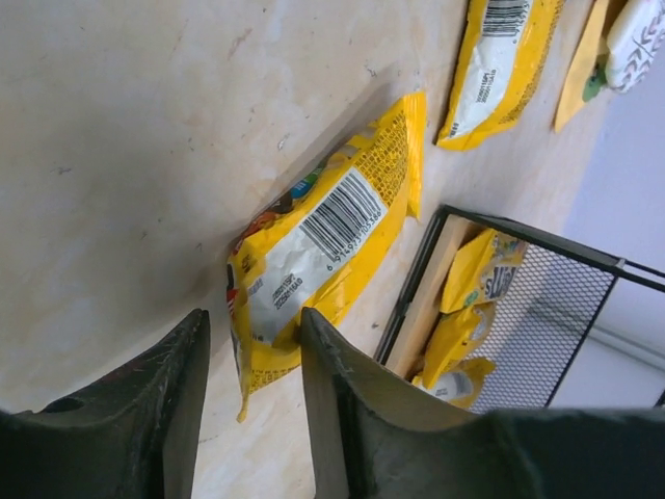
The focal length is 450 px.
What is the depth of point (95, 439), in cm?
4.7
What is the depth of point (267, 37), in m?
0.132
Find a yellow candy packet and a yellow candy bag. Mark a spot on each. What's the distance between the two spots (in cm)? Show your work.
Yellow candy packet: pixel (487, 260), depth ≈ 29.7 cm
Yellow candy bag: pixel (462, 326), depth ≈ 29.9 cm
Gap across the image ≈ 4.7 cm
Depth gap = 29.9 - 29.7 = 0.2 cm
Distance = sqrt(gap across the image^2 + depth gap^2) = sqrt(4.7^2 + 0.2^2) = 4.7 cm
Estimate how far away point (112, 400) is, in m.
0.074
